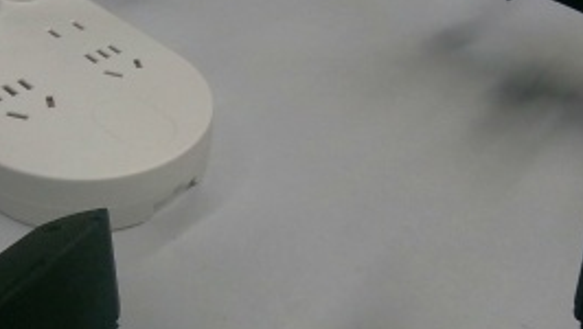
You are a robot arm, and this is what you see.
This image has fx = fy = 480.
Operator: Tell me the distance between the camera and point column 193, row 161. Answer in millimeters. Return JSON.
Robot: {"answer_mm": 193}
Operator: farther from camera: point column 222, row 55 than point column 417, row 312? Return JSON.
Robot: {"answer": true}
Operator: Point column 222, row 55 from point column 417, row 312, distance (millimeters)? Return JSON.
Robot: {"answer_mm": 188}
Operator: does point column 369, row 163 sit closer to the lens than point column 277, row 75 does
Return JSON.
Robot: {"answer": true}
Operator: Distance of point column 242, row 213 from the lens (millimeters)? Return JSON.
Robot: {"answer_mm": 207}
Operator: Camera-to-point column 513, row 262 range (millimeters)? Return JSON.
Robot: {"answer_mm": 222}
Operator: Point column 369, row 163 to point column 193, row 161, how far (millimeters)? Return JSON.
Robot: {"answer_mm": 99}
